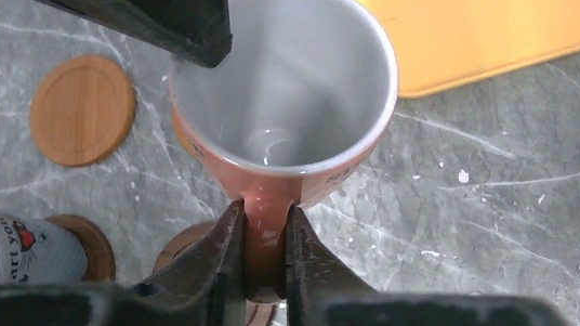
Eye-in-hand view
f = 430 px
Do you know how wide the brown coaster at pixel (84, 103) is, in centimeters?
8.9 centimeters.
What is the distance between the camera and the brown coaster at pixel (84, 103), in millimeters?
328 millimeters.
